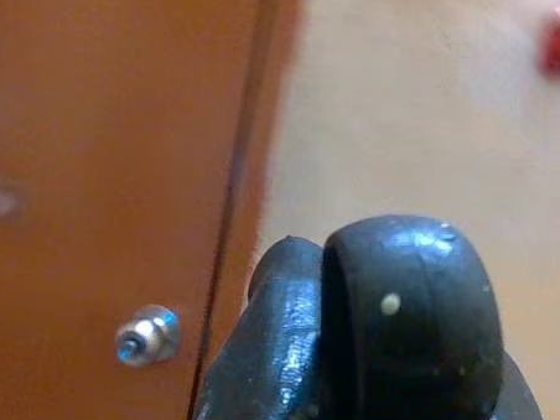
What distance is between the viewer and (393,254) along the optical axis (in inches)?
2.39

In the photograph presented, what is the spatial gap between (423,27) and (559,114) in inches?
6.02

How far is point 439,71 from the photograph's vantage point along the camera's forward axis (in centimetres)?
48.0

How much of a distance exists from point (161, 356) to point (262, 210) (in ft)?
0.633

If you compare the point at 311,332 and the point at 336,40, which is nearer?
the point at 311,332

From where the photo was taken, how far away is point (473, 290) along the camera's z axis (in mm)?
60

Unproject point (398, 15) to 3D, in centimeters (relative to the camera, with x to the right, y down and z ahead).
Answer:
(11.4, -18.6, 48.7)

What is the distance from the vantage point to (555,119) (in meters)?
0.465

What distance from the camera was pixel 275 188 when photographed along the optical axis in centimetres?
51.5

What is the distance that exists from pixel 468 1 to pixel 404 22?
0.063 meters

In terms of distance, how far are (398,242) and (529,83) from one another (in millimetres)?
479

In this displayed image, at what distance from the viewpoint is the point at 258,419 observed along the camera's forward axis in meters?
0.056

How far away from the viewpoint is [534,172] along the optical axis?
468mm

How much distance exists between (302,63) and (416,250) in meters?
0.465

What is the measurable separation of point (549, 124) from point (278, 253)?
469 mm

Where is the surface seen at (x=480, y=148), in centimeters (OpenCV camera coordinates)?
(19.1, -5.9, 47.3)

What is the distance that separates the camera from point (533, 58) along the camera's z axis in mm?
468

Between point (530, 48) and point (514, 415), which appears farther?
point (530, 48)

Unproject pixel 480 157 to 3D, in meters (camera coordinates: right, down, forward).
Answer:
(0.191, -0.049, 0.473)

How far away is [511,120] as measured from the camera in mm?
470

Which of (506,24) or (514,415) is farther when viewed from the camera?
(506,24)
